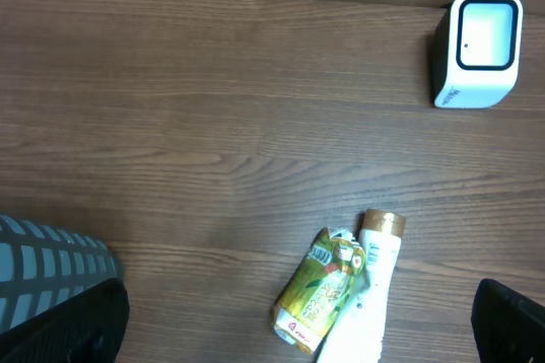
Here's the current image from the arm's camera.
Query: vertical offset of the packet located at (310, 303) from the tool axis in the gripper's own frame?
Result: It's 206 millimeters down.
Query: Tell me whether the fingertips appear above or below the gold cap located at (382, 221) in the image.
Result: In the image, the fingertips are below the gold cap located at (382, 221).
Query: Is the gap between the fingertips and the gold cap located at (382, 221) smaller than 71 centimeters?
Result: yes
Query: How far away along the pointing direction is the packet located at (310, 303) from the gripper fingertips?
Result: Roughly 194 millimeters.
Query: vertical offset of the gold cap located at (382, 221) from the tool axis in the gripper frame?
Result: Shift 135 millimeters down.
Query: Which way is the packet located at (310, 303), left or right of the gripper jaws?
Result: Pretty sure it's right.
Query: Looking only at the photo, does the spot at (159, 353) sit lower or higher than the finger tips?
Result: The spot at (159, 353) is lower in the photo.
